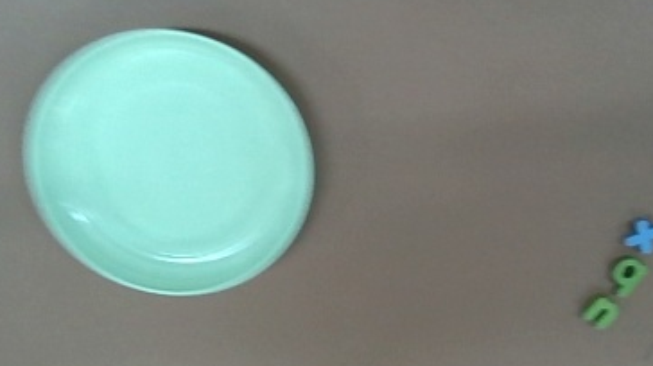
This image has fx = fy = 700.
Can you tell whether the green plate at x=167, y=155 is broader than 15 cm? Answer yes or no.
Yes.
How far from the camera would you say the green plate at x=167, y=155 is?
Relative to the camera, the green plate at x=167, y=155 sits at a depth of 0.519 m.
